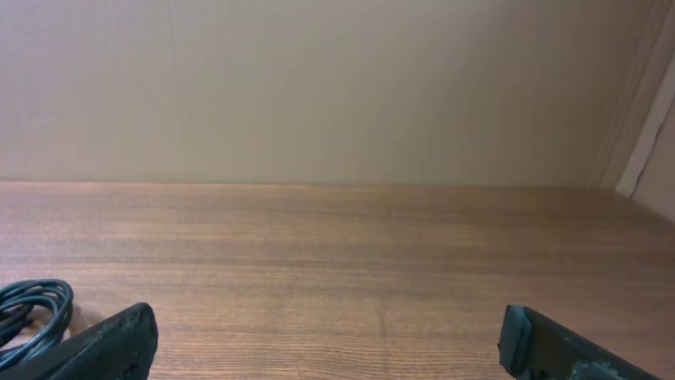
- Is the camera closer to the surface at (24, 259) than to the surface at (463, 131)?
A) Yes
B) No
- A
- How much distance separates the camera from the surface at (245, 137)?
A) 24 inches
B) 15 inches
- A
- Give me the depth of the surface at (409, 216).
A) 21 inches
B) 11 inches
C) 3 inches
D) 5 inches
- A
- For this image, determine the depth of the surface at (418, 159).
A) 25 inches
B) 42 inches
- A
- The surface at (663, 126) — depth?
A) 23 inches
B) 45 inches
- A
